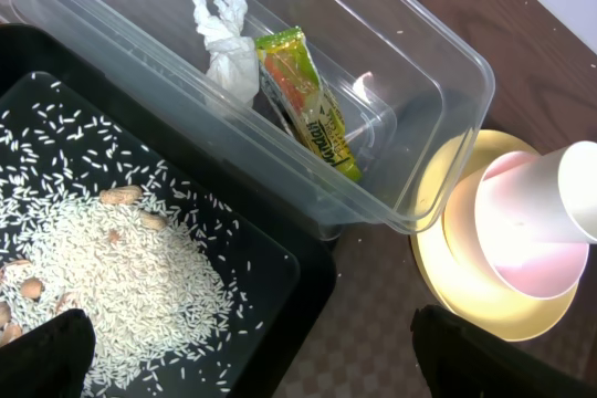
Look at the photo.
Input: Alignment to the yellow-green snack wrapper, two components please: lateral and vertical. I need it in centimetres.
Output: right 4.0, up 2.2
Input: vertical distance from gripper axis to the white tissue (end-effector frame) in centimetres?
Output: up 4.2
Input: Along the gripper's forward direction, how far do the fingertips have left to the white tissue in centimetres?
Output: 19.5
Input: I need to line up with the white tissue. How far sideways in centimetres?
Output: left 1.1
Input: how much further forward from fingertips to the yellow-green snack wrapper
I need it in centimetres.
Output: 21.5
